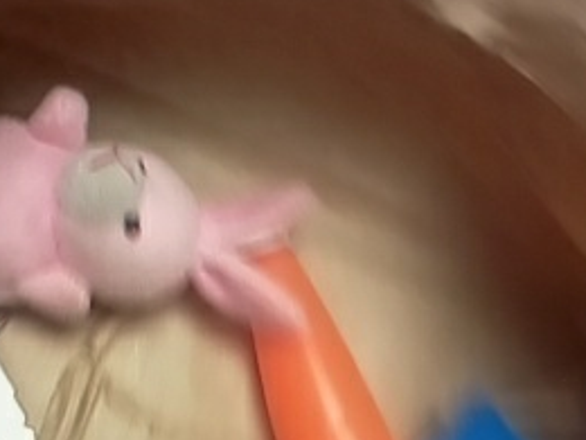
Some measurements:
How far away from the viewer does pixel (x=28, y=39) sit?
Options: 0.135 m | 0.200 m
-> 0.200 m
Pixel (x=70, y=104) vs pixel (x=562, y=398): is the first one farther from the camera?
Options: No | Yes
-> No
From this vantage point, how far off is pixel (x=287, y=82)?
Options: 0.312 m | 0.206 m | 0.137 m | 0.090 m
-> 0.206 m
